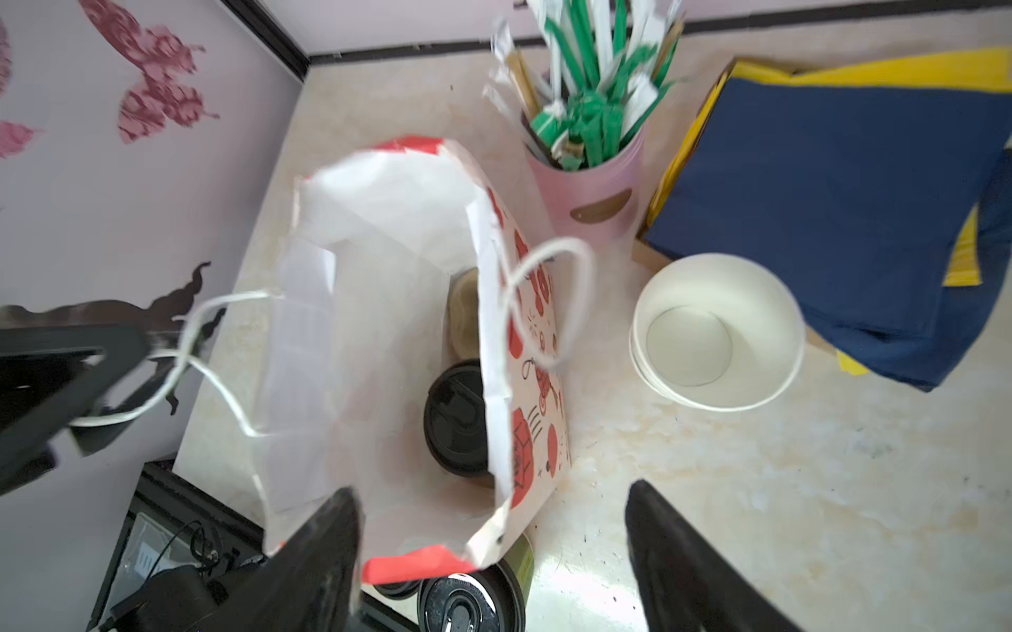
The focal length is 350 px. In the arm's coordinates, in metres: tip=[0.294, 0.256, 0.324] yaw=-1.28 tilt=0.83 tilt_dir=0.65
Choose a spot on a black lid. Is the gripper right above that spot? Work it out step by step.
Black lid: pixel (455, 404)
Where the gripper would land: (591, 435)
Error right in the picture ≈ -0.095 m
Error up in the picture ≈ 0.028 m
Picture right, in the arm's axes = (cos(yaw), sin(yaw)) = (cos(-1.28), sin(-1.28)) = (0.287, -0.958)
Picture up, in the arm's axes = (-sin(yaw), cos(yaw)) = (0.958, 0.287)
Move = error right × picture right + error up × picture up = -0.095 × (0.287, -0.958) + 0.028 × (0.958, 0.287) = (0.000, 0.099) m
Goal = tip + move = (0.294, 0.256) + (0.000, 0.099) = (0.294, 0.355) m
Distance to move = √(0.000² + 0.099²) = 0.099 m
Lined up (within 0.02 m)? 0.099 ≥ 0.02, so no
